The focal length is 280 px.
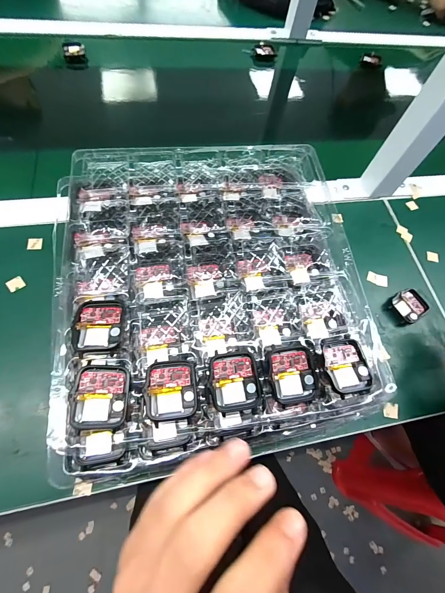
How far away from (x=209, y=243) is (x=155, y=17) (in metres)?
0.80

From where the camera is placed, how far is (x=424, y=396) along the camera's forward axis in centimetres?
32.6

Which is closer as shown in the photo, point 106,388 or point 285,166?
point 106,388

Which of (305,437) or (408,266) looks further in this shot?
(408,266)

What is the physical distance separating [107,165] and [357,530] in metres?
1.17

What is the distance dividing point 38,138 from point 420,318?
1.29m

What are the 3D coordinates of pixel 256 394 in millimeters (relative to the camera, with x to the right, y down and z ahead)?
(26, 76, 218)

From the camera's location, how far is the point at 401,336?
0.35 metres

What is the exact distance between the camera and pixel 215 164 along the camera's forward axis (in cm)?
32.0

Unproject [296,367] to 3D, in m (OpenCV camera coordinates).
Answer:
(0.060, 0.058, 0.228)

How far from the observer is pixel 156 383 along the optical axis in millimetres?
214

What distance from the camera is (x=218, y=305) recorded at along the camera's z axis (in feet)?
0.81

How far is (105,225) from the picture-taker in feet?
0.87

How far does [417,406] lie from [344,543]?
2.716ft

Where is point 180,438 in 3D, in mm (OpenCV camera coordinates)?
(-32, 108, 214)

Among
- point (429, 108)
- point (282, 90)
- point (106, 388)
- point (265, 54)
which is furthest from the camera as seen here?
point (282, 90)

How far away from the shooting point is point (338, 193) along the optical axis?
42.6cm

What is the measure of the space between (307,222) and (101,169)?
0.731ft

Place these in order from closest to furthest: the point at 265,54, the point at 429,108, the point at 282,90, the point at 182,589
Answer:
the point at 182,589
the point at 429,108
the point at 265,54
the point at 282,90

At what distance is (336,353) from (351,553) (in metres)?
0.98

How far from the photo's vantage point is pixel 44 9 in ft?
2.24

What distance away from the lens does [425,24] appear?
71.3 centimetres

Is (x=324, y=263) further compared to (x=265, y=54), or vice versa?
(x=265, y=54)
